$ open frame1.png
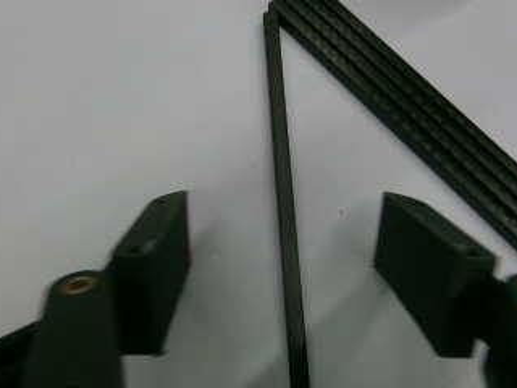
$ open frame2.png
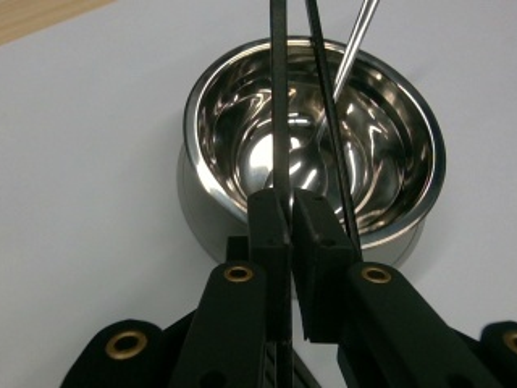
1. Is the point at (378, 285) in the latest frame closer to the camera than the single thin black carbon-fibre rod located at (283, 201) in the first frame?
yes
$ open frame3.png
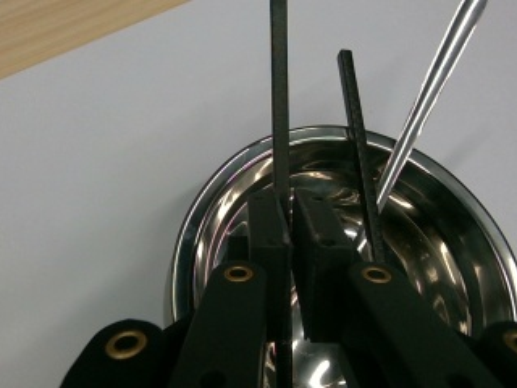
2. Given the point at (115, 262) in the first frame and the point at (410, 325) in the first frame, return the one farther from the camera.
point at (410, 325) in the first frame
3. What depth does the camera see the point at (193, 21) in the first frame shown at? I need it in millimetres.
145
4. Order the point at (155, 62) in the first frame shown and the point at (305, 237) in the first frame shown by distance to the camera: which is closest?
point at (305, 237) in the first frame shown
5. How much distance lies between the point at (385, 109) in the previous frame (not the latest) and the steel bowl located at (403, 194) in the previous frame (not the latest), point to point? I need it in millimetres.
58
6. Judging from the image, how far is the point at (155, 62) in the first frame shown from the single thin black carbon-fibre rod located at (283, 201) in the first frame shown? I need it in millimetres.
76
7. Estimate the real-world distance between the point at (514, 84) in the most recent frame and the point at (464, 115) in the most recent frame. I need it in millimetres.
60
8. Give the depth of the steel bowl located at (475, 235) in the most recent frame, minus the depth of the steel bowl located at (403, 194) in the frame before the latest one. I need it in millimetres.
-36
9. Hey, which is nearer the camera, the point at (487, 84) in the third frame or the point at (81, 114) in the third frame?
point at (81, 114) in the third frame
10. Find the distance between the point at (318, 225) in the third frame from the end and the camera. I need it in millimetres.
113
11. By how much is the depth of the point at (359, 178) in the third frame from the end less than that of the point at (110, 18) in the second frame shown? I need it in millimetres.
157
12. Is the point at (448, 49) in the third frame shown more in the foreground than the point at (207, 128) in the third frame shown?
yes
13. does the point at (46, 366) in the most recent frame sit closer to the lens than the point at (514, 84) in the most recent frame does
yes
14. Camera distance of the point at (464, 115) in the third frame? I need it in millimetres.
244
